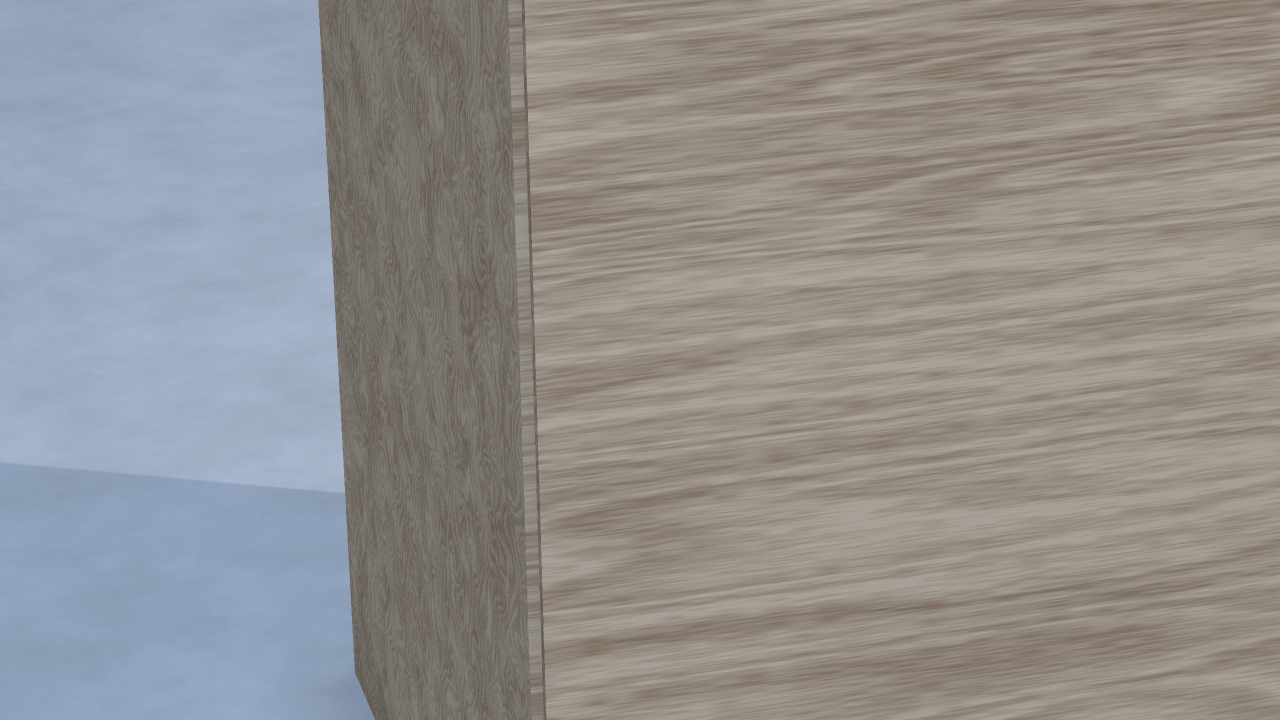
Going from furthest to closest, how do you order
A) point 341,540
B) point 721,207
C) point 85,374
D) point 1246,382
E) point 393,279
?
point 85,374 → point 341,540 → point 393,279 → point 1246,382 → point 721,207

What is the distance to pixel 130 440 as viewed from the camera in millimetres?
1571

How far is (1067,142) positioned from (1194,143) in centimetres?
3.9

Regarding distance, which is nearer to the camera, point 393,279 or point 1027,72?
point 1027,72

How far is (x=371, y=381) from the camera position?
1254 millimetres

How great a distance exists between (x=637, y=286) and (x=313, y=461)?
567 millimetres

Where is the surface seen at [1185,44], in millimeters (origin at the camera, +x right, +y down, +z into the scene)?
(155, -89, 1019)

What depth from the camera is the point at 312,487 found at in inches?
60.00

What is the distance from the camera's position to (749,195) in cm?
100.0

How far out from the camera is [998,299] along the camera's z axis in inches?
40.72

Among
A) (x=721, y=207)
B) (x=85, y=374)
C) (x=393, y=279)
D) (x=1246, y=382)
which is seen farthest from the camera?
(x=85, y=374)

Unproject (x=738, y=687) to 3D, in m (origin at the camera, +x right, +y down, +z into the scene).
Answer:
(0.029, 0.097, 1.061)

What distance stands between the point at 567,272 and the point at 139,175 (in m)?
0.918

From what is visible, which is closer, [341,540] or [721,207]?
[721,207]

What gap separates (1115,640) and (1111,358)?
94mm

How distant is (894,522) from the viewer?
1054 mm

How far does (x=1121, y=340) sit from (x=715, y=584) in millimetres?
139

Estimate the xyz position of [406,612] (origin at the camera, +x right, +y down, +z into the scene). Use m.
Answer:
(-0.081, 0.087, 1.241)

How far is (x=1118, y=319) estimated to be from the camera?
104.7 cm

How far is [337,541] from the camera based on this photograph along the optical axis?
147.6cm

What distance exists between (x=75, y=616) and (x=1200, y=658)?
50.7 cm

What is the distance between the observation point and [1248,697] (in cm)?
111.2
